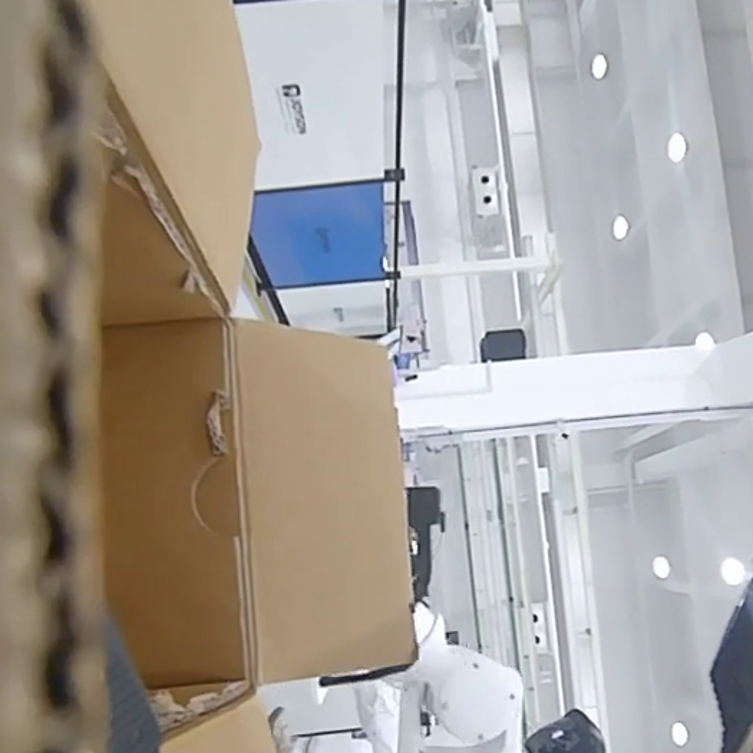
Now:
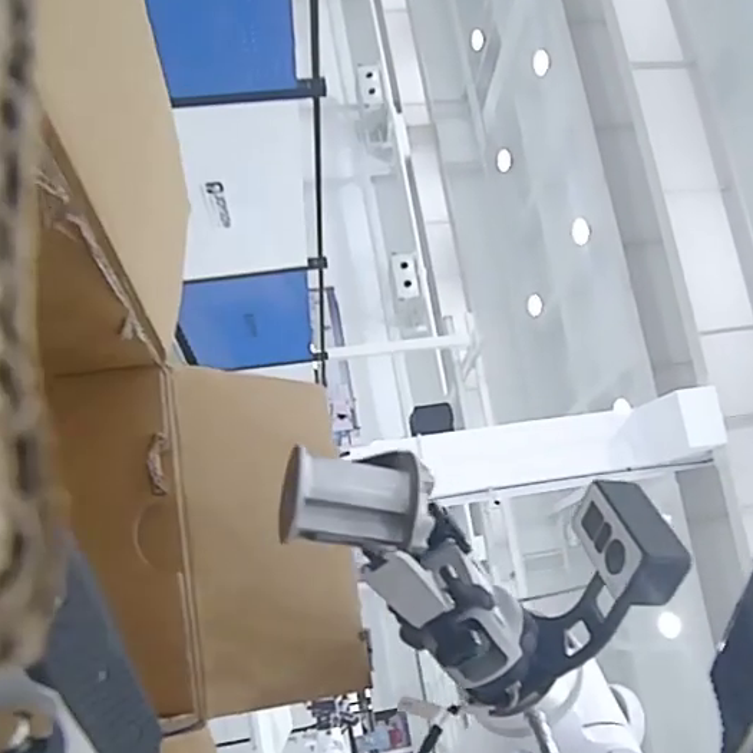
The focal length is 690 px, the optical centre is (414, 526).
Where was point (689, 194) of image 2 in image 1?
out of view
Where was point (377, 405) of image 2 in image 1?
[448, 327]
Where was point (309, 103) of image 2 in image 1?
out of view
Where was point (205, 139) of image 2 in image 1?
[279, 37]
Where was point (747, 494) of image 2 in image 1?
out of view
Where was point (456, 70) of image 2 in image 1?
out of view
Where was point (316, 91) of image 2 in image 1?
out of view
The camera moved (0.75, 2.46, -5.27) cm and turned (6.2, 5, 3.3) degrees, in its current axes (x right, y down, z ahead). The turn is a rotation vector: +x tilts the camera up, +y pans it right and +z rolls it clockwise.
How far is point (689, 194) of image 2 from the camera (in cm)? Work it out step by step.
Same point in image 1: out of view, so can't triangulate
Depth ~ 530.6 cm
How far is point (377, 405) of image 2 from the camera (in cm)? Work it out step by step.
Same point in image 1: (448, 327)
Lens distortion: small
Corrected for the turn = (448, 327) rotated by (-6.2, -5, -3.3) degrees = (379, 406)
Disparity in x = 379 - 377 = 2 px, too small to triangulate
Depth ~ 700.5 cm
